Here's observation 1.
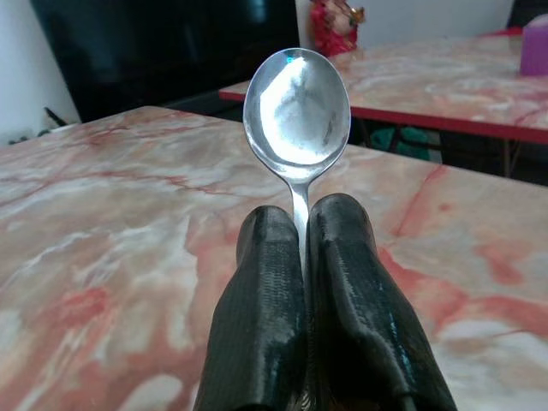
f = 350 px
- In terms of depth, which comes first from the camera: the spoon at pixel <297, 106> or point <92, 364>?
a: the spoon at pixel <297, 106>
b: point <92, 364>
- a
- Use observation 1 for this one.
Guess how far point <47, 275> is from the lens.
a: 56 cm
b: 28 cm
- b
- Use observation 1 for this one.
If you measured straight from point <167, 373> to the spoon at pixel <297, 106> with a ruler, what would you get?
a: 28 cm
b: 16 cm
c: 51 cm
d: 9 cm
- b
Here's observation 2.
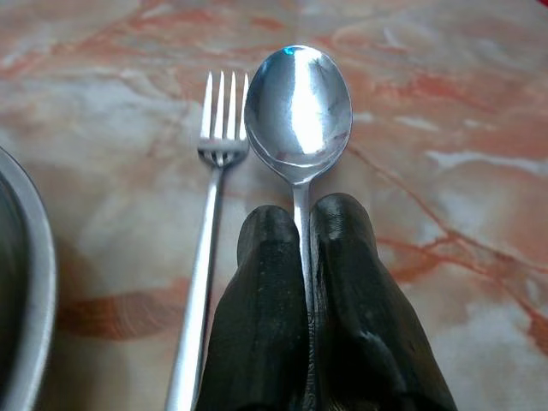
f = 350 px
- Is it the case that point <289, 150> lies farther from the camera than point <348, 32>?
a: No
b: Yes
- a
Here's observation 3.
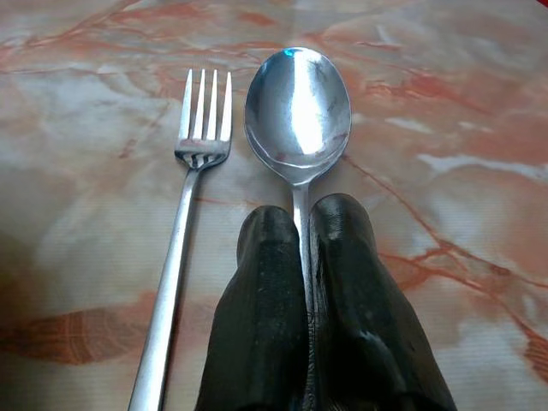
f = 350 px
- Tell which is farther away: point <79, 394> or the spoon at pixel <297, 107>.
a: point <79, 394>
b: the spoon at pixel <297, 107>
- b
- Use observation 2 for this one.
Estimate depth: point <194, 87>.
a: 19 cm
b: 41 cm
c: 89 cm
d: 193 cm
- a
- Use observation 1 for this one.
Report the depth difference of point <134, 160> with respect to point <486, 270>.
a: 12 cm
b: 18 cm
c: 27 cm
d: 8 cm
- c
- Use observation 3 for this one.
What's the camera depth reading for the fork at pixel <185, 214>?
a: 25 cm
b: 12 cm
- b
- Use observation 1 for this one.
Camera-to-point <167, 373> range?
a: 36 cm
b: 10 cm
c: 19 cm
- c
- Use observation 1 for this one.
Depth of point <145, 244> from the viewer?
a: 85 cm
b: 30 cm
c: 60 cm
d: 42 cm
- b
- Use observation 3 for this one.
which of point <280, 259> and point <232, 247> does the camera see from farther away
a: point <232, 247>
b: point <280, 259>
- a
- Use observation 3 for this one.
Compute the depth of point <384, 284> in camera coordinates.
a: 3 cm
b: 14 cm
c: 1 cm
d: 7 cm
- d
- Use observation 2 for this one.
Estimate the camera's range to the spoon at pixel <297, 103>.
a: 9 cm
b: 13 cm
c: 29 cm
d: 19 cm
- b
